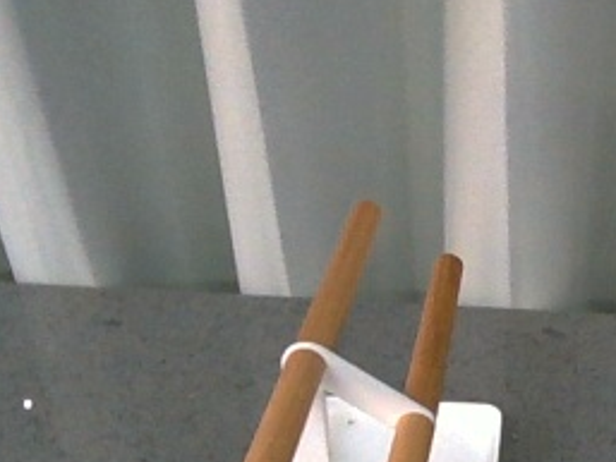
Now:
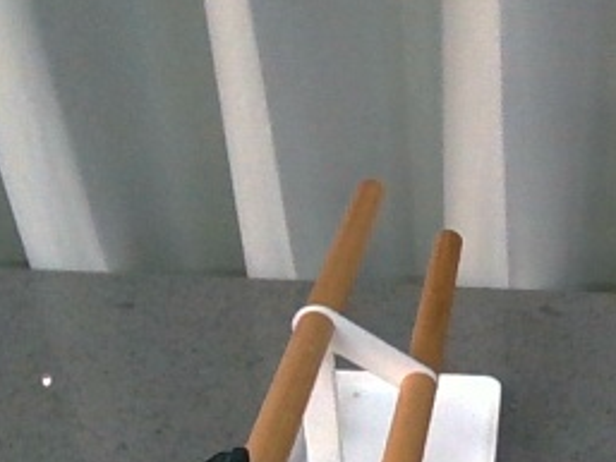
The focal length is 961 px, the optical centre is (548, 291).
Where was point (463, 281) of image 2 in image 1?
[464, 301]
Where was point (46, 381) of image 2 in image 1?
[27, 404]
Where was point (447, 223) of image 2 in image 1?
[447, 242]
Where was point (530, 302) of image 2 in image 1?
[533, 324]
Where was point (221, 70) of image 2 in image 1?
[214, 81]
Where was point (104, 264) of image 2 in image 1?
[91, 278]
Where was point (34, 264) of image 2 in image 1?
[19, 277]
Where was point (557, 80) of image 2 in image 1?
[563, 94]
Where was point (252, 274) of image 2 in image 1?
[245, 290]
